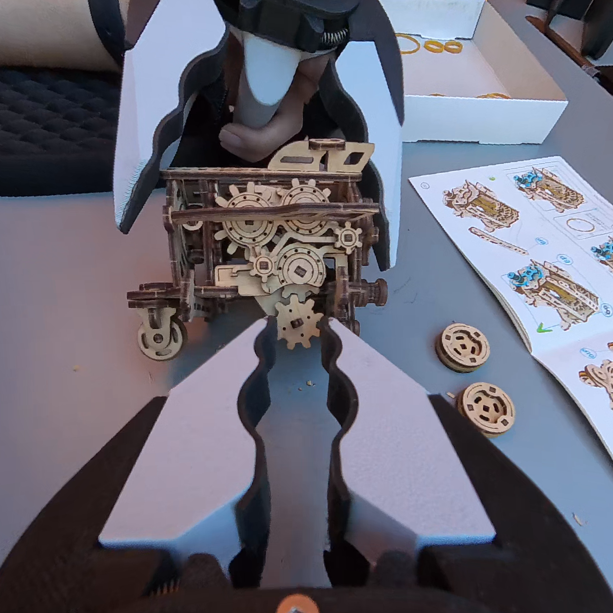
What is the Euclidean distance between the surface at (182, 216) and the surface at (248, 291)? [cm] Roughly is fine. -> That's roughly 4 cm.
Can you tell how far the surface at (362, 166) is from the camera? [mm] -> Roughly 166 mm from the viewpoint.
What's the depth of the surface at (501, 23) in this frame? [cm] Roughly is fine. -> About 40 cm.
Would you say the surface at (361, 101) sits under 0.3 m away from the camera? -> Yes.
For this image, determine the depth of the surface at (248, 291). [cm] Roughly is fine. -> Maybe 15 cm.
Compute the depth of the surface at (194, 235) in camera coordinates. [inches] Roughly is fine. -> Depth: 6 in.
